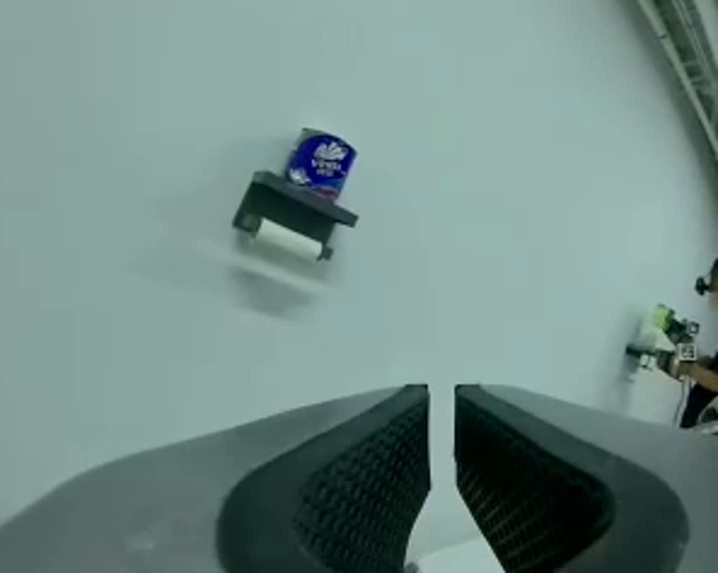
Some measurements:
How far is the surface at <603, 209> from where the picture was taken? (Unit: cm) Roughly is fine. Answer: 112 cm
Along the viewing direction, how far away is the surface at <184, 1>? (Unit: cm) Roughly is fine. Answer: 46 cm
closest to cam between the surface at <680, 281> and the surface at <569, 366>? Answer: the surface at <569, 366>
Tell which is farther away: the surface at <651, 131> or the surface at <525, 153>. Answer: the surface at <651, 131>
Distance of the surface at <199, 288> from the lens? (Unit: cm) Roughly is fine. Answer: 60 cm
